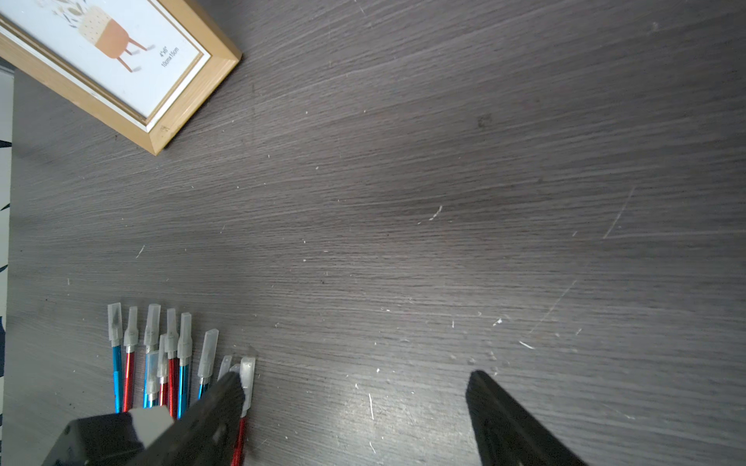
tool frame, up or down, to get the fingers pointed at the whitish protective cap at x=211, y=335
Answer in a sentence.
In gripper coordinates, pointing straight at the whitish protective cap at x=211, y=335 requires the gripper to move down.

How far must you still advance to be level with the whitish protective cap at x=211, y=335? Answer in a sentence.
Counting only the direction the gripper points, the whitish protective cap at x=211, y=335 is ahead of the jaw tips by 12 centimeters.

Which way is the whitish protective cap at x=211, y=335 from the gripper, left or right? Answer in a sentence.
The lateral correction needed for the whitish protective cap at x=211, y=335 is to the left.

